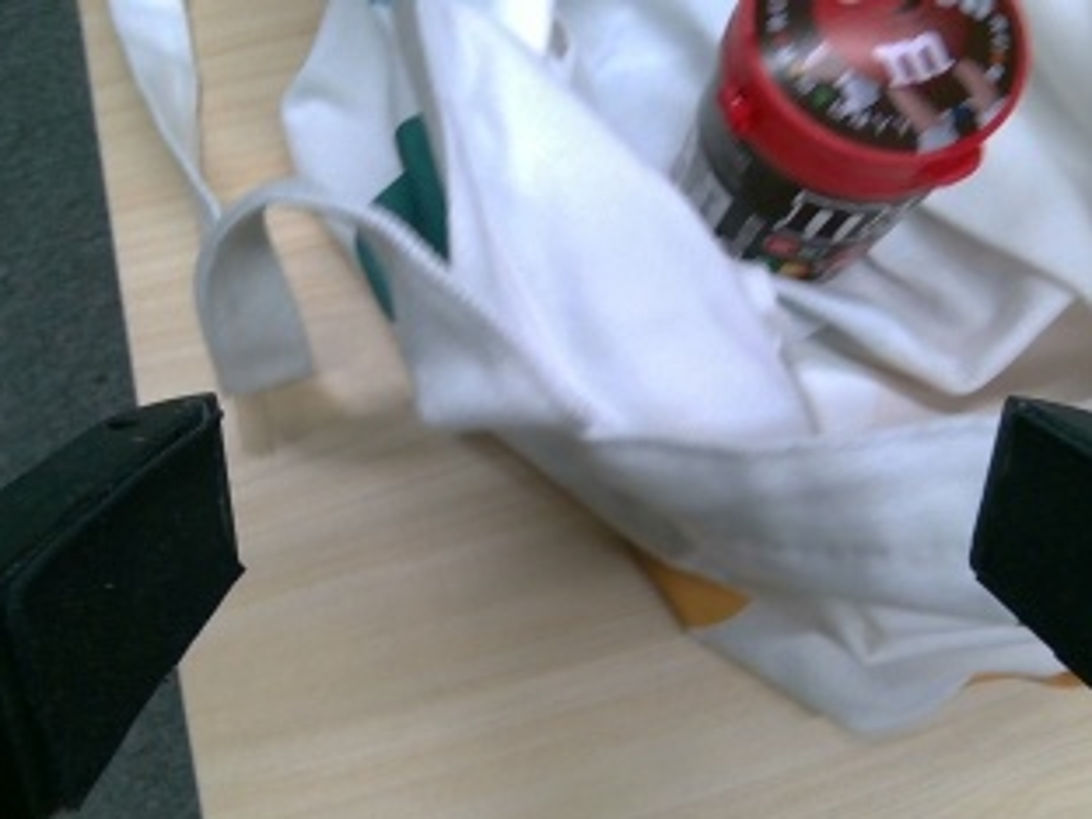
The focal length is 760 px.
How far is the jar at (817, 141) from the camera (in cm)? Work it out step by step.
Actual size ≈ 6.2 cm
Opposite edges: (698, 141), (985, 141)
Size in pixels = 985 - 698 = 287 px
Distance = focal length · actual size / size in pixels = 760 · 6.2 / 287 = 16.4 cm
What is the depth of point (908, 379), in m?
0.20
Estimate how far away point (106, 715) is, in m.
0.07
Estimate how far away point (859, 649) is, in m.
0.17
